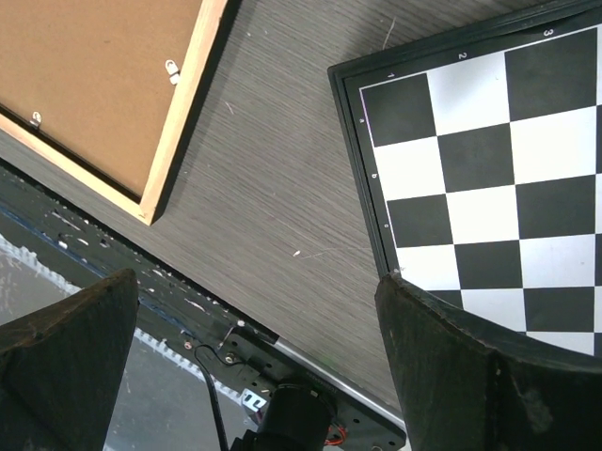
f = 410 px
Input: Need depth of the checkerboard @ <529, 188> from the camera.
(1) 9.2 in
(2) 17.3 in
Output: (1)
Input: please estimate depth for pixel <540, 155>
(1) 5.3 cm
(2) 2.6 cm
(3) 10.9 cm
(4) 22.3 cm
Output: (4)
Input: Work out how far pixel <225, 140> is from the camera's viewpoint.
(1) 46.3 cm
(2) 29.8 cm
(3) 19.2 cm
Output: (2)
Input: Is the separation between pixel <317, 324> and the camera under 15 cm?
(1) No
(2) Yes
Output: (1)
